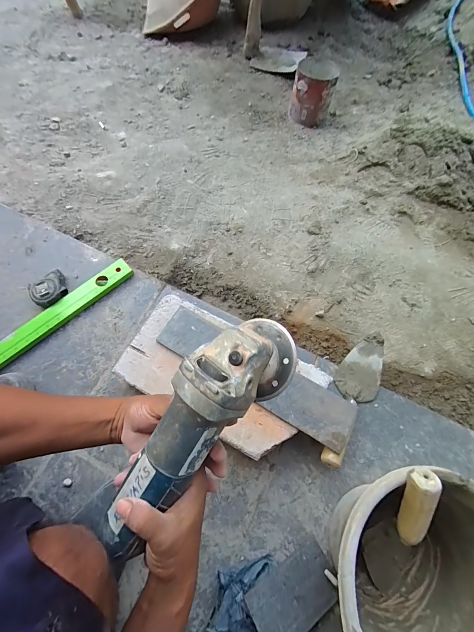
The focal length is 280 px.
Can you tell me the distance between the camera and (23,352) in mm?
629

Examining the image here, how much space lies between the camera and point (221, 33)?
4.654 feet

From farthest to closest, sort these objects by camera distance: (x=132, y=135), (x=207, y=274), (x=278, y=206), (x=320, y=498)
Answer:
1. (x=132, y=135)
2. (x=278, y=206)
3. (x=207, y=274)
4. (x=320, y=498)

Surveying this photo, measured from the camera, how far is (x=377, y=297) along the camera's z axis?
807 millimetres

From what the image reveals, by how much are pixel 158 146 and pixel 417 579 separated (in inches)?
51.43

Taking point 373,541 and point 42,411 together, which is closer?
point 42,411

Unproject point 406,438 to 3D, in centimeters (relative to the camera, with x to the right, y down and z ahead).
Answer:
(35.6, 25.8, 59.7)

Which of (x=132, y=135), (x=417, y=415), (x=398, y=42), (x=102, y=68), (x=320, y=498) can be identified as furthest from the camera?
(x=398, y=42)

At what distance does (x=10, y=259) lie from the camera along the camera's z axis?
0.725 m

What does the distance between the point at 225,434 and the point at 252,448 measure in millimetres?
54

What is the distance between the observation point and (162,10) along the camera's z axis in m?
1.532

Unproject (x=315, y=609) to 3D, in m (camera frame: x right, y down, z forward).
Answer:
(0.129, 0.486, 0.470)

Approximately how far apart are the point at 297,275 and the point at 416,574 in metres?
0.674

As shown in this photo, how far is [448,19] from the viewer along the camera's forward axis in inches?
54.53

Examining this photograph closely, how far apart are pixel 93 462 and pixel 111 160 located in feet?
2.919

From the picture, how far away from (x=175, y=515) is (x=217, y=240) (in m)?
0.716

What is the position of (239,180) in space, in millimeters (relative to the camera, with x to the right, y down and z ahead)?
(10, -464, 968)

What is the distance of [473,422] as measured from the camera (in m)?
0.725

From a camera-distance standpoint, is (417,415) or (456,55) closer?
(417,415)

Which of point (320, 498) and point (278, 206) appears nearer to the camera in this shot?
point (320, 498)

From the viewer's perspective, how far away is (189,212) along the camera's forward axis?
87.1cm

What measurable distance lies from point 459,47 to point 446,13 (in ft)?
0.732

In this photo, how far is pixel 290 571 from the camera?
49.2cm
